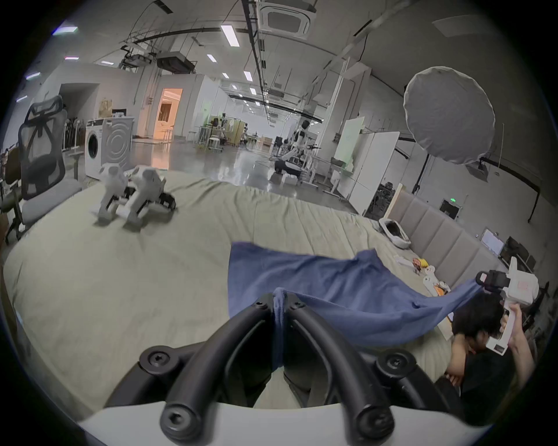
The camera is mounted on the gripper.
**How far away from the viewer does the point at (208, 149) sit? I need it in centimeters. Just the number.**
480

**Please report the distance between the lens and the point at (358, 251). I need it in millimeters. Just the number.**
665

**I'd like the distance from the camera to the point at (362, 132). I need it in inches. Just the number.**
135

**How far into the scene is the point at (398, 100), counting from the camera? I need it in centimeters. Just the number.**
448

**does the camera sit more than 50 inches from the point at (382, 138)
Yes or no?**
yes

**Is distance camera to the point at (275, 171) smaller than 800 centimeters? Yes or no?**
yes

